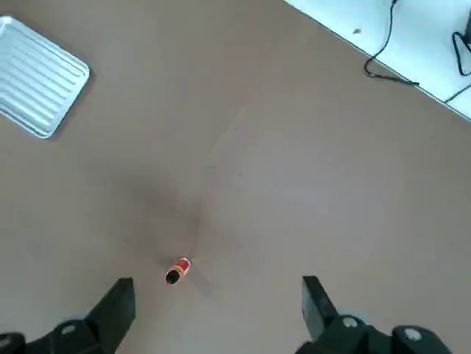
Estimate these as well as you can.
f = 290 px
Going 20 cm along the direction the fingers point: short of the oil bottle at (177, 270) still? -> yes
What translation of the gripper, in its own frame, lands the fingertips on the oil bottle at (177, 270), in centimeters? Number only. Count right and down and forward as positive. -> (-10.6, 16.6, 37.3)
